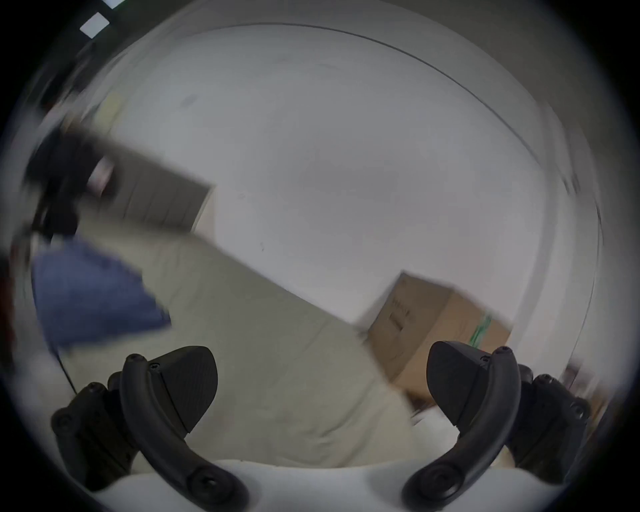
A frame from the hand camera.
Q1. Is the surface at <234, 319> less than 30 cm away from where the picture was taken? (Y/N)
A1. N

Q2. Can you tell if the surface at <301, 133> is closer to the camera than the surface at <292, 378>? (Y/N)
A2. N

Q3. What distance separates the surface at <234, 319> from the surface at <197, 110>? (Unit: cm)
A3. roughly 206.8 cm

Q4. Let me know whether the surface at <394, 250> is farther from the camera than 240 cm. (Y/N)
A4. N

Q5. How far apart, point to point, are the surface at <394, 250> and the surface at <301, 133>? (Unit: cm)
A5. Best guess: 109.4 cm.

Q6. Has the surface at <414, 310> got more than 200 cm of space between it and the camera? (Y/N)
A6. N

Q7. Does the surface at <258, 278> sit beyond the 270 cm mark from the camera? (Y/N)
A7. N

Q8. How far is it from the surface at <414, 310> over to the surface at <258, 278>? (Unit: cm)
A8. Roughly 91.3 cm.

